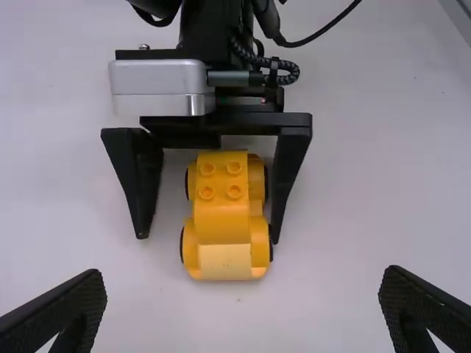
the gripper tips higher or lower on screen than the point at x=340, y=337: Higher
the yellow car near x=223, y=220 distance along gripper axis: 3 inches
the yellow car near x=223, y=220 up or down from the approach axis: Down
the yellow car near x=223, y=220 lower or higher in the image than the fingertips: Higher
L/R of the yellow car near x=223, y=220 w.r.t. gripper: Left
